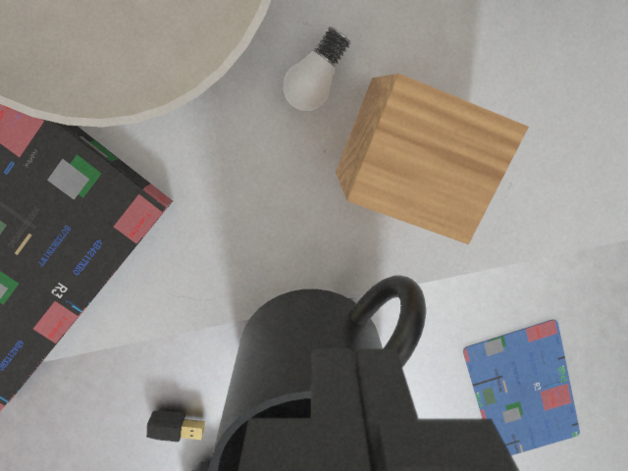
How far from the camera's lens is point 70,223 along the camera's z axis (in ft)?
0.664

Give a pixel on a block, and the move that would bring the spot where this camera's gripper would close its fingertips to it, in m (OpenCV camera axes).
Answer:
(426, 156), offset (0.029, -0.059, 0.042)

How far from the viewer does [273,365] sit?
17.0cm

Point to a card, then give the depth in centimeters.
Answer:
(524, 387), 25.1 centimeters

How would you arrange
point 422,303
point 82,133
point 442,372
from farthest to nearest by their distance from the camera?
point 442,372, point 82,133, point 422,303

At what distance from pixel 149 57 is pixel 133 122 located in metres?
0.037

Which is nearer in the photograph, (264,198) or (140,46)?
(140,46)

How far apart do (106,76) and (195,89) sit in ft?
0.158

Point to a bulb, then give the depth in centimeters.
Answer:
[315,73], 17.7 centimeters

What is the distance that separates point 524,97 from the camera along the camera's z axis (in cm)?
19.9

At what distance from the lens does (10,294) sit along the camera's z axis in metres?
0.213

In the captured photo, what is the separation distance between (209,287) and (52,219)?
79mm

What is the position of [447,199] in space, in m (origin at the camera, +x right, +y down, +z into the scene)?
(0.048, -0.013, 0.155)

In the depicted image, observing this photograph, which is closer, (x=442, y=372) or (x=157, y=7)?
(x=157, y=7)

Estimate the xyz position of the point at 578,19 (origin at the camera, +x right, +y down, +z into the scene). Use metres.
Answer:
(0.116, -0.095, 0.189)

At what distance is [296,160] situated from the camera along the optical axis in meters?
0.206

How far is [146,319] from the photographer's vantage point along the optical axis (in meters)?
0.231

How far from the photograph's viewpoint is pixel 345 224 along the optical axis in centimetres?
21.7

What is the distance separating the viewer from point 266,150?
204mm

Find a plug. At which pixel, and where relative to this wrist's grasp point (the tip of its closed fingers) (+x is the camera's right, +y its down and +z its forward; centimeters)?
(174,427), offset (-8.8, 7.5, 13.2)

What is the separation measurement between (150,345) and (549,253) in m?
0.218

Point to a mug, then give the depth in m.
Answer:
[289, 348], 0.177 m
